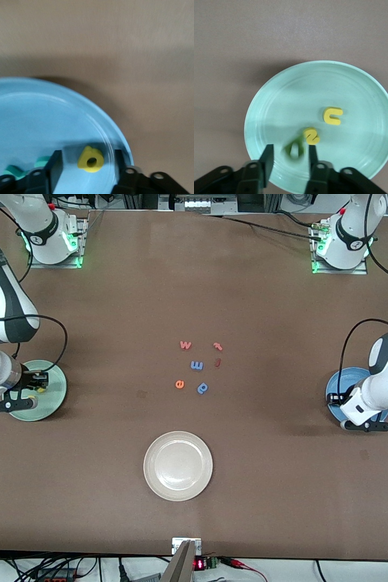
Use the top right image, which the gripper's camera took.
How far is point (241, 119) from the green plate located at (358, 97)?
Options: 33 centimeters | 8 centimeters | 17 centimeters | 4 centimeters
17 centimeters

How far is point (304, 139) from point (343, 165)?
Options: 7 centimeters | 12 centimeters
7 centimeters

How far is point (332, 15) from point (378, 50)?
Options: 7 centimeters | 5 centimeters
7 centimeters

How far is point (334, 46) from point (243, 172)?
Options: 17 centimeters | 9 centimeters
17 centimeters

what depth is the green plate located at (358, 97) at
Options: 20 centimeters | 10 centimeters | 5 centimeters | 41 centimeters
20 centimeters

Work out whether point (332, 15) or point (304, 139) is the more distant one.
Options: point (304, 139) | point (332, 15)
point (304, 139)

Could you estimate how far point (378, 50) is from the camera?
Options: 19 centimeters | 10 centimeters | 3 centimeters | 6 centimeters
19 centimeters

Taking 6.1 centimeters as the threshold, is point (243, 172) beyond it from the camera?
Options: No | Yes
Yes

